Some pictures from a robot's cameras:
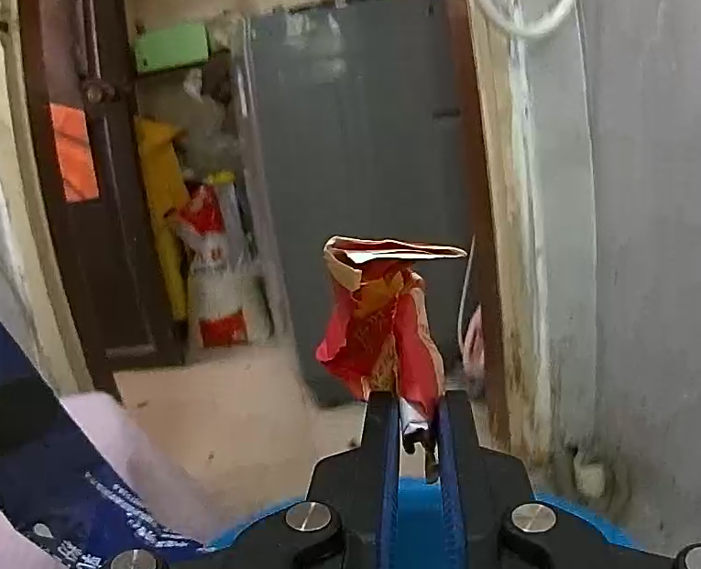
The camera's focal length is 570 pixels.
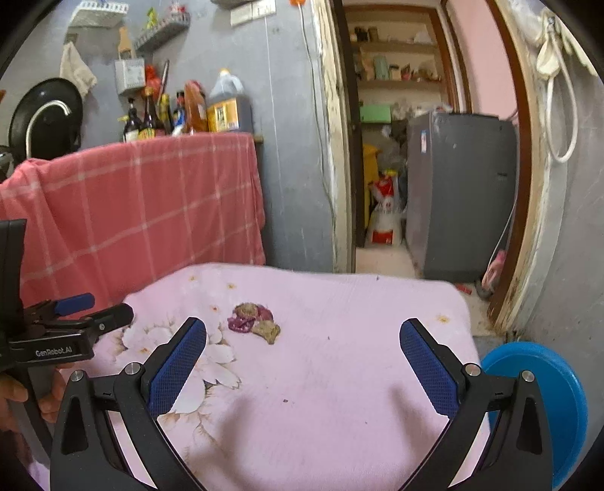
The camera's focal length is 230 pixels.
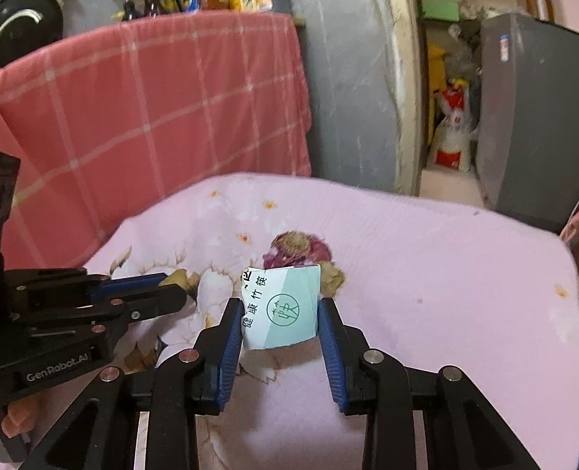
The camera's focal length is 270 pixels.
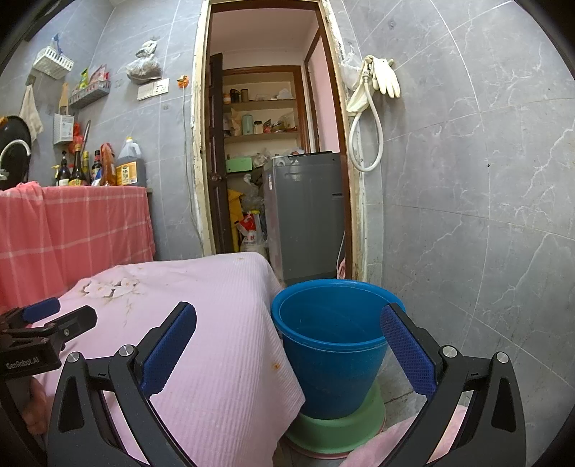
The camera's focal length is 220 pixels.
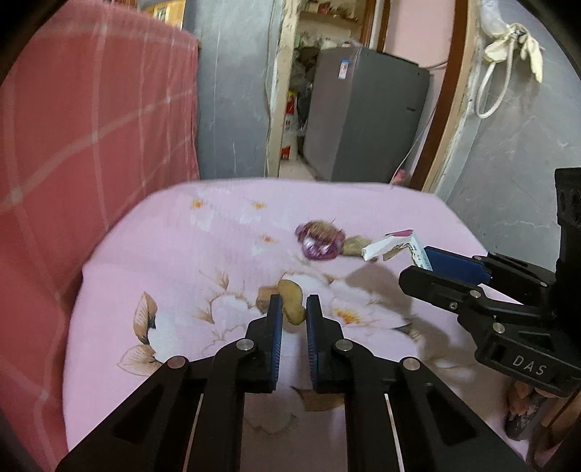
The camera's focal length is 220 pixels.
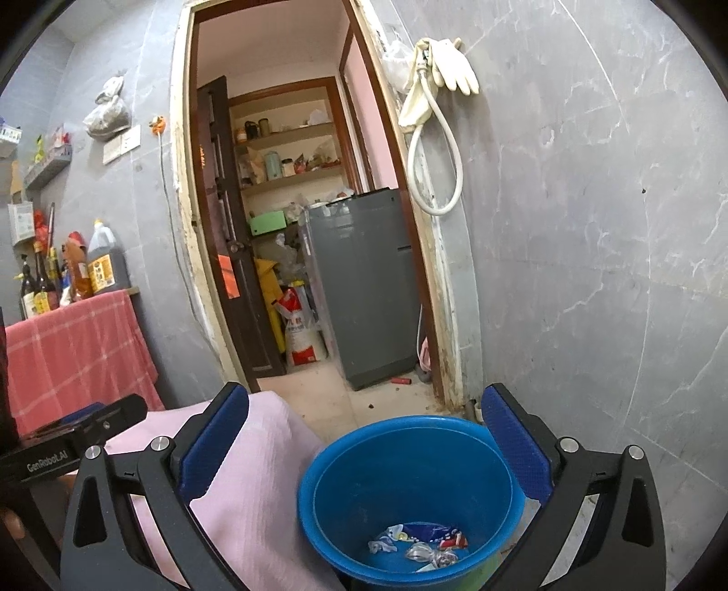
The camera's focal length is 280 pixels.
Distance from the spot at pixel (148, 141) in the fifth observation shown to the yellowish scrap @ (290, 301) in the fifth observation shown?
approx. 0.302 m
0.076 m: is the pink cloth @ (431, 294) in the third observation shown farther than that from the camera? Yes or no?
yes
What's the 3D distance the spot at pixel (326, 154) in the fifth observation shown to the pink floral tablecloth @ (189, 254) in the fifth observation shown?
approx. 1.158 m
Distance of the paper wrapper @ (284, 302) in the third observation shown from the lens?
approx. 0.115 m
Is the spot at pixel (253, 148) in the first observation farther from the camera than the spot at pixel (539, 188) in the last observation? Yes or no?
yes
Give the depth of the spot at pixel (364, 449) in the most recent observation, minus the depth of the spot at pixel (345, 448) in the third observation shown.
0.294 m
